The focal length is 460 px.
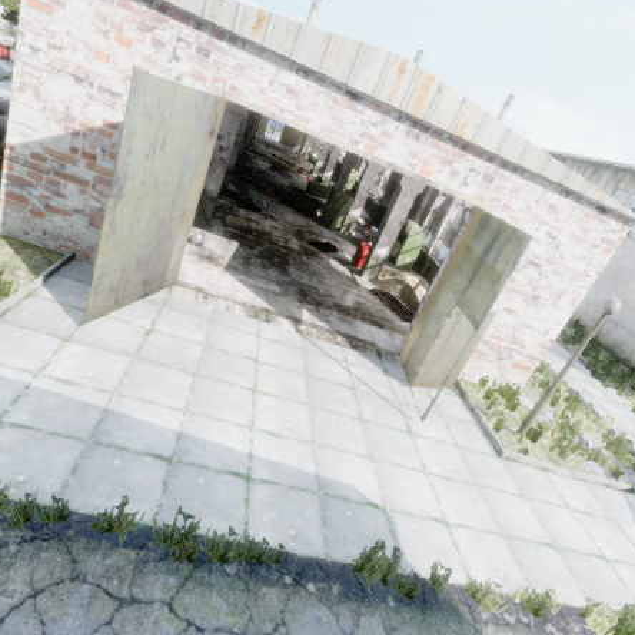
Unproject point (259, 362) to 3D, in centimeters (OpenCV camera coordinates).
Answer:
(-108, 85, 861)

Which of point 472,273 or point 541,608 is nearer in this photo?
point 541,608

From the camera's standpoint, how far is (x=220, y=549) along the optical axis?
186 inches

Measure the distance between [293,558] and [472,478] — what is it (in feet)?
13.3

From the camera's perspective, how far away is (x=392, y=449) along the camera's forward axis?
7735 mm

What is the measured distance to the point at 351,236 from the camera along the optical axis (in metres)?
21.8

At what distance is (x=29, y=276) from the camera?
8215 mm

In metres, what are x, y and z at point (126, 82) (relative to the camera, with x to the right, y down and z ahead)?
(-3.41, -4.20, 8.29)

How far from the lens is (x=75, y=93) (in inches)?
327

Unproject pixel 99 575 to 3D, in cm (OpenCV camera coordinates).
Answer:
(-200, 238, 418)

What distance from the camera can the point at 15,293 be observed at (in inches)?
289

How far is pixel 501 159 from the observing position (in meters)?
9.40

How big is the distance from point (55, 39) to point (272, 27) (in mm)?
3716

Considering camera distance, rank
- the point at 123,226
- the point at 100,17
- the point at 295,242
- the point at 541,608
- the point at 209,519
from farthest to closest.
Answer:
the point at 295,242 → the point at 100,17 → the point at 123,226 → the point at 541,608 → the point at 209,519

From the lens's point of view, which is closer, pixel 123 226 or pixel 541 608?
pixel 541 608

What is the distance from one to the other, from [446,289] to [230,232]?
26.0 ft

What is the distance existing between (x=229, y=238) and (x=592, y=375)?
13.8 metres

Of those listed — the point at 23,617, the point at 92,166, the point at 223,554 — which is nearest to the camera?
the point at 23,617

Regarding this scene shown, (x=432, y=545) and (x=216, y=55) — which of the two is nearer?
(x=432, y=545)

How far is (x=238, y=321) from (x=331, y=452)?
3.91m

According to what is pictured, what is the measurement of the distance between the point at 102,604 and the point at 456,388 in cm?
886

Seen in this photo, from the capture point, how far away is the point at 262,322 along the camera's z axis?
10.2 meters

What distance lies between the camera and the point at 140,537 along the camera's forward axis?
4662 millimetres
